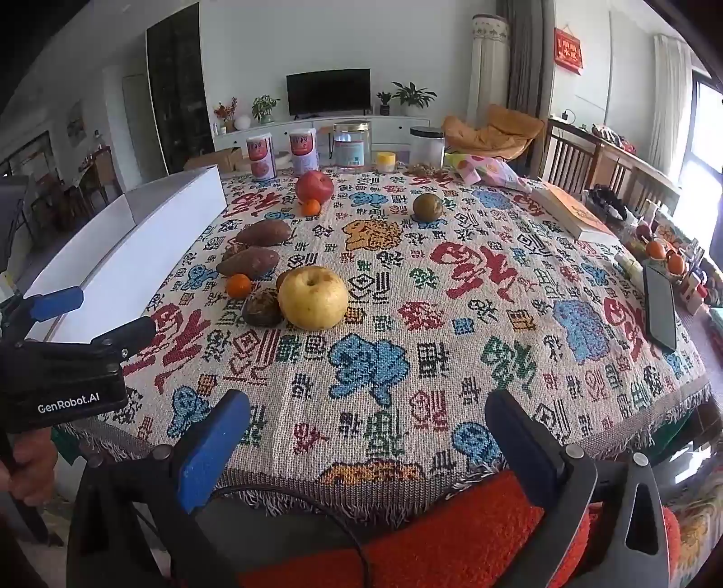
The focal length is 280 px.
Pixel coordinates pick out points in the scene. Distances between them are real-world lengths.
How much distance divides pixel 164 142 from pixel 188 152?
1.372ft

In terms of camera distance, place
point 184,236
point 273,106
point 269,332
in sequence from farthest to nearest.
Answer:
point 273,106 → point 184,236 → point 269,332

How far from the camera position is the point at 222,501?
182 millimetres

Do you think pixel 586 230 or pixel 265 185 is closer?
pixel 586 230

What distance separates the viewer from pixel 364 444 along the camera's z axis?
19.9 cm

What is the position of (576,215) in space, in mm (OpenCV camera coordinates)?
(432, -197, 423)

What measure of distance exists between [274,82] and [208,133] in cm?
95.2

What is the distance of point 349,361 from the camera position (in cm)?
25.4

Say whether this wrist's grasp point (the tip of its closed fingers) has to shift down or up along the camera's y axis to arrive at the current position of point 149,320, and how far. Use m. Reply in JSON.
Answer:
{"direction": "up", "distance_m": 0.031}

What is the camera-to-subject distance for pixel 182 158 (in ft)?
8.205

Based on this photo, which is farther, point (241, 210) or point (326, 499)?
point (241, 210)

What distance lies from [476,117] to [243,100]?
8.161 feet

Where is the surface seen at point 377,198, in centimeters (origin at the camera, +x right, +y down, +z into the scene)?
(2.2, -21.8, 50.6)

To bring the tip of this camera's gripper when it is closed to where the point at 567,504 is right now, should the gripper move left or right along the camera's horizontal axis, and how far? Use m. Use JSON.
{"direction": "right", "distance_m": 0.048}

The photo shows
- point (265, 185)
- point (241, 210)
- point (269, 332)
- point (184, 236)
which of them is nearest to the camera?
point (269, 332)

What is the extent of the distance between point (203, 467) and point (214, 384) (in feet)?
0.643

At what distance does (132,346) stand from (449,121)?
2.381 metres

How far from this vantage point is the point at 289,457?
0.190 meters

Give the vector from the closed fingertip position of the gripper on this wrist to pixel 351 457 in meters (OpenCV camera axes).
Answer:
(-0.012, 0.075, 0.062)

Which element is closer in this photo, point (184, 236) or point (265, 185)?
point (184, 236)

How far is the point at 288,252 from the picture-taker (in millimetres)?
381

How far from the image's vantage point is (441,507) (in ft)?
0.525

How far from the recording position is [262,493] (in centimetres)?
18.0

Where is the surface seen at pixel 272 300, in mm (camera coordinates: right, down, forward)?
(-99, -12, 283)

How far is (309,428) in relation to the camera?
0.684 ft

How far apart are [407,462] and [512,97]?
3.032m

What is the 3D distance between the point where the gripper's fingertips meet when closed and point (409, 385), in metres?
0.115
